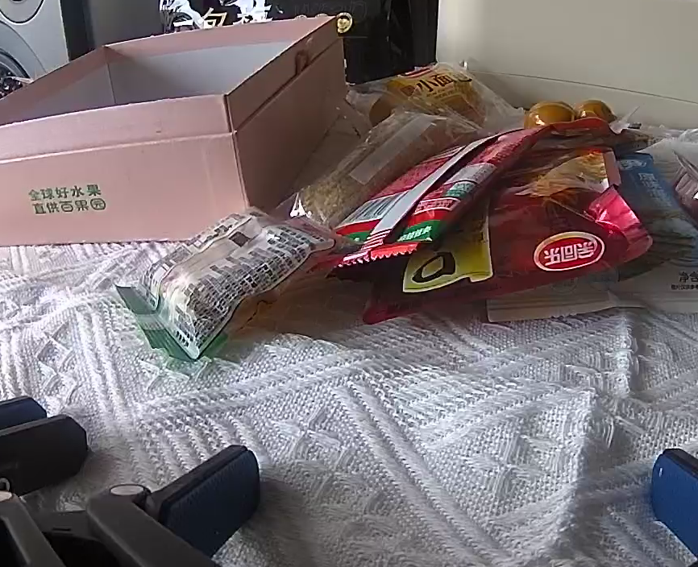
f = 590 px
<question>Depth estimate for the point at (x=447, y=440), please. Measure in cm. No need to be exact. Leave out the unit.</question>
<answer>15</answer>
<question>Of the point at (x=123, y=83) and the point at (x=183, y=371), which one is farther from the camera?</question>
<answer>point at (x=123, y=83)</answer>
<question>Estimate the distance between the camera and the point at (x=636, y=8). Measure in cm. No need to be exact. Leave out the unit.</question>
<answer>32</answer>
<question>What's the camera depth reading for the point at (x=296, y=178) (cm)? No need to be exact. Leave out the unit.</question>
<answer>31</answer>
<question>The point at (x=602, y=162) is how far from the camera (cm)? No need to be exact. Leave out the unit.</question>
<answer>24</answer>
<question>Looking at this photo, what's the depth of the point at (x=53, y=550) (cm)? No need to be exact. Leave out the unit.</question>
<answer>7</answer>
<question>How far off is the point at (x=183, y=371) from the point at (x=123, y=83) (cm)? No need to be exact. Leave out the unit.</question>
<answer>34</answer>
